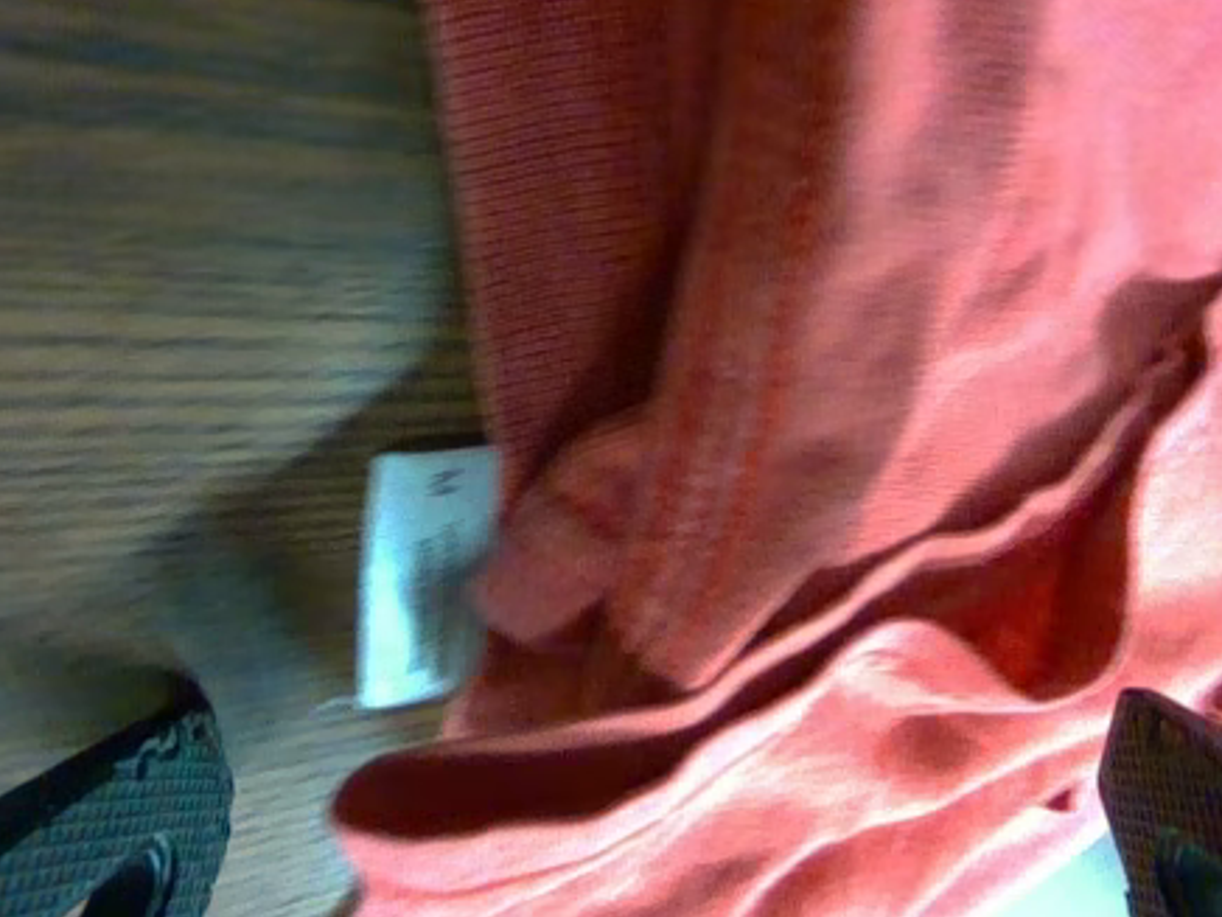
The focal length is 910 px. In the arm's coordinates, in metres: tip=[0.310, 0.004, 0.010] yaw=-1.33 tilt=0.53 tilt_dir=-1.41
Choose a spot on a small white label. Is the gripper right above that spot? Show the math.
Small white label: pixel (421, 573)
Going straight down, the gripper lands at: (635, 705)
Error right in the image ≈ -0.017 m
Error up in the image ≈ 0.011 m
Image right, in the arm's axes = (cos(yaw), sin(yaw)) = (cos(-1.33), sin(-1.33)) = (0.238, -0.971)
Image up, in the arm's axes = (-sin(yaw), cos(yaw)) = (0.971, 0.238)
Move = error right × image right + error up × image up = -0.017 × (0.238, -0.971) + 0.011 × (0.971, 0.238) = (0.007, 0.019) m
New position = tip + move = (0.310, 0.004) + (0.007, 0.019) = (0.317, 0.023) m
Distance to move = √(0.007² + 0.019²) = 0.02025 m
Lined up (within 0.02 m)? 0.02025 ≥ 0.02, so no
